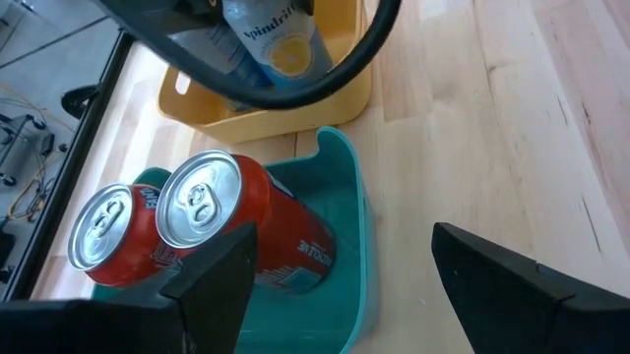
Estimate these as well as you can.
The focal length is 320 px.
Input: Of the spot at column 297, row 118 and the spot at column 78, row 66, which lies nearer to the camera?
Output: the spot at column 297, row 118
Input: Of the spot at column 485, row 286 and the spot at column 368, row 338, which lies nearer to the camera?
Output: the spot at column 485, row 286
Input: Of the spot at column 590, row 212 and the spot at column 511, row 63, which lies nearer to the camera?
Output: the spot at column 590, row 212
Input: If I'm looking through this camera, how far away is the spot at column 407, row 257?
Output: approximately 23.0 centimetres
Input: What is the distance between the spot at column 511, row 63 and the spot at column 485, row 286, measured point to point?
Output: approximately 25.2 centimetres
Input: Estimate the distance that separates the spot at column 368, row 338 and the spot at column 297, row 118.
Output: approximately 18.5 centimetres
